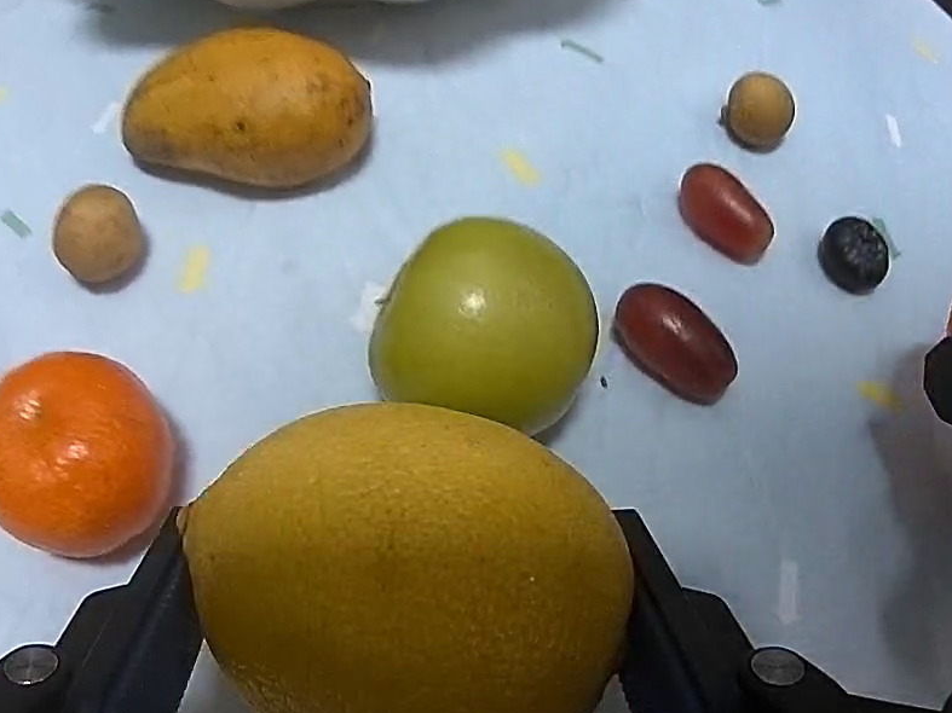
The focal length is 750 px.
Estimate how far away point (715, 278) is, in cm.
18.8
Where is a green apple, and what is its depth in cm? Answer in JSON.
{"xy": [484, 324], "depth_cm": 13.8}
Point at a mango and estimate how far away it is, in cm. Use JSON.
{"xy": [249, 106], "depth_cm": 18.5}
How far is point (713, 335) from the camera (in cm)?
16.4
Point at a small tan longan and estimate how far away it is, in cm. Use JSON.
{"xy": [98, 233], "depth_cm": 17.9}
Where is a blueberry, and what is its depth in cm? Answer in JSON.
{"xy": [853, 254], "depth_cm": 17.8}
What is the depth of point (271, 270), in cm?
19.5
